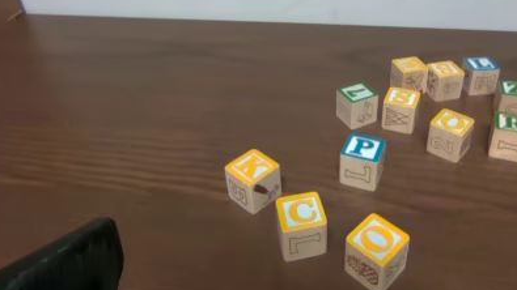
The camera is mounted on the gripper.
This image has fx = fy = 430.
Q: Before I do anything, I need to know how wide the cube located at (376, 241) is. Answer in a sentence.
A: It's about 4.0 centimetres across.
